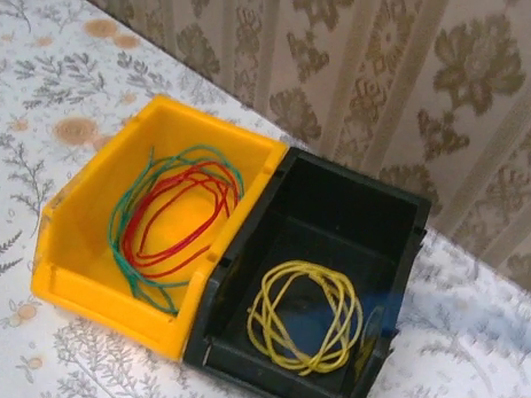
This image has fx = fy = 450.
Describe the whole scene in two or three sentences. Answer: Two open plastic bins, one yellow and one black, sit side by side on a surface with a leafy print. The yellow bin holds green and red coils of what looks like wire or cord. The black bin holds a single yellow coil.
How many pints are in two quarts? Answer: Four pints
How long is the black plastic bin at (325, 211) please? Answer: 18.1 cm
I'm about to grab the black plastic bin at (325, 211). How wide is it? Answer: 11.8 cm
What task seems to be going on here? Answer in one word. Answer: Sorting
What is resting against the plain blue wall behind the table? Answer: The wall isn't plain blue; it is beige and brown with a leafy pattern, and nothing is seen resting against it.
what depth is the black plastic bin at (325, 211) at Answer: 39.1 cm
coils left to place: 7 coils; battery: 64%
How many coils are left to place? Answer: There are 7 coils left to place.
